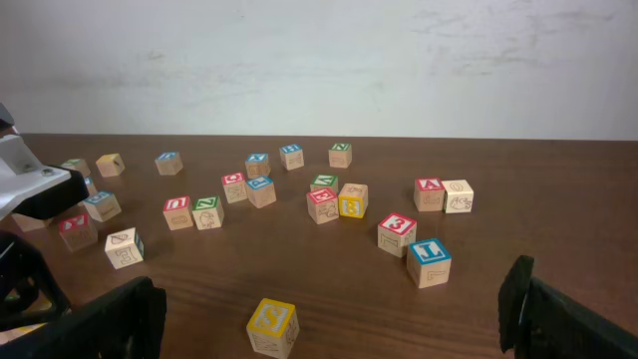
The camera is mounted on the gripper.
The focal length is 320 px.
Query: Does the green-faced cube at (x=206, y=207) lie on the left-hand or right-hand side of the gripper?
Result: Left!
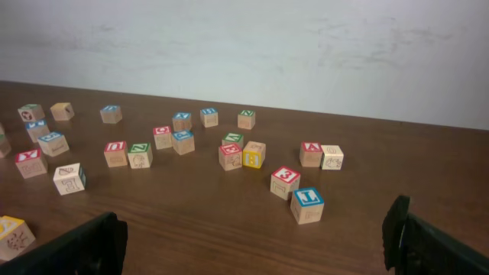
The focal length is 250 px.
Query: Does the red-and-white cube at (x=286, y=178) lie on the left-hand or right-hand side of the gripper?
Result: Right!
